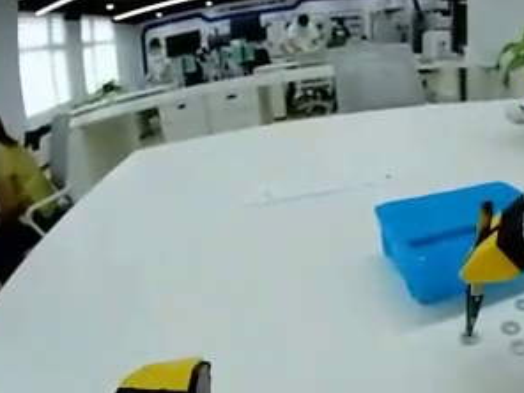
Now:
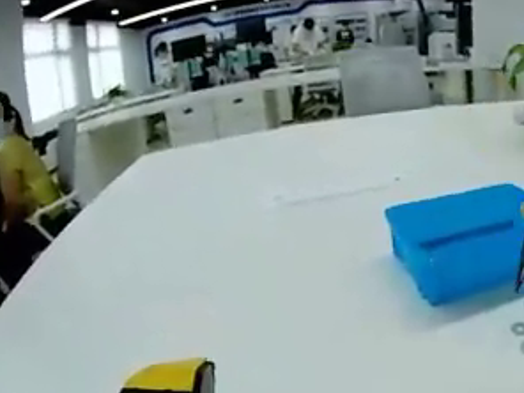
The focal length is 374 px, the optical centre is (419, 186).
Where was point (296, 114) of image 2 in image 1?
[289, 110]
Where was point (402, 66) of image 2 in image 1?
[396, 64]
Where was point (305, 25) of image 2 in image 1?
[299, 22]
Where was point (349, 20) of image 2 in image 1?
[344, 17]
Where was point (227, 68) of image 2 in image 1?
[221, 63]
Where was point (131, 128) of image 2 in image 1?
[125, 123]
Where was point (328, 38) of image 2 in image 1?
[322, 34]
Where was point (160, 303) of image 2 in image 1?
[149, 300]
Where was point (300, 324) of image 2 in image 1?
[288, 322]
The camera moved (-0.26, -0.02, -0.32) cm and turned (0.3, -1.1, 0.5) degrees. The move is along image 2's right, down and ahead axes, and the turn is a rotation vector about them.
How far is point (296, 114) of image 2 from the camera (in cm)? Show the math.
In image 1: (289, 110)
Lens distortion: too large to triangulate
Depth by eye ≈ 471.6 cm
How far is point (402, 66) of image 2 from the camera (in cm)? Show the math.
In image 1: (396, 64)
Lens distortion: small
With the camera's turn undone = (396, 64) rotated by (-0.3, 1.1, -0.5) degrees = (402, 66)
Shift in x = 402 - 402 = 0 px, too small to triangulate
Depth by eye ≈ 180.1 cm
